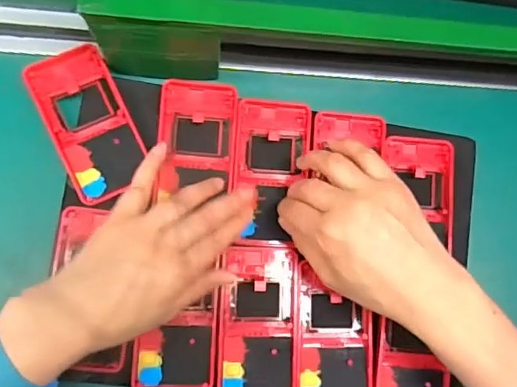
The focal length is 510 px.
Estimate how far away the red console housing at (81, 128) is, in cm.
40.8
